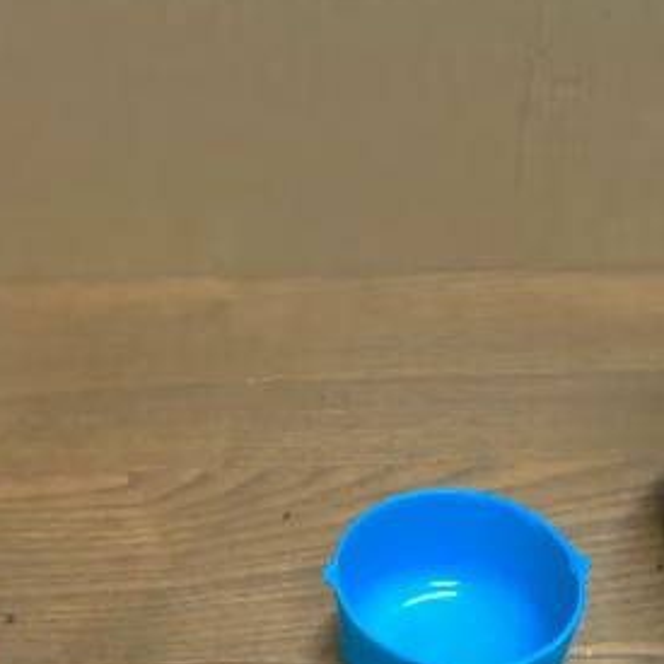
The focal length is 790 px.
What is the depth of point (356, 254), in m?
0.616
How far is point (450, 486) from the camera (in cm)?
38.9
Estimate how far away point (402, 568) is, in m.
0.309
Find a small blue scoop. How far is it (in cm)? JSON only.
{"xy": [452, 573], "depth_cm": 31.4}
